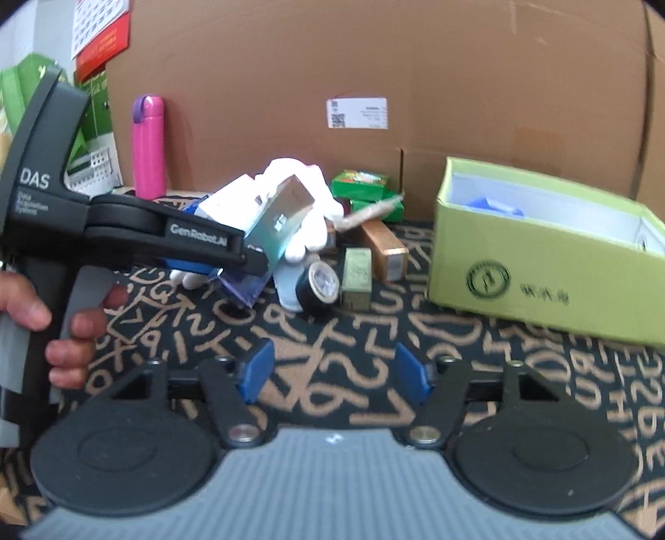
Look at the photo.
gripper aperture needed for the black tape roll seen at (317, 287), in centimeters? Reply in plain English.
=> My estimate is 3 cm.
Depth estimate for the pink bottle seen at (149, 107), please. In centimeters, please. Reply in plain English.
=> About 42 cm.
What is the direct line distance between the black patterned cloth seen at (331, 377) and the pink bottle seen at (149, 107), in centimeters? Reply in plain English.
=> About 53 cm apart.
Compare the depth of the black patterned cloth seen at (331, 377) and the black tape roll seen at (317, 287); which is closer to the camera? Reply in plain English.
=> The closer one is the black patterned cloth.
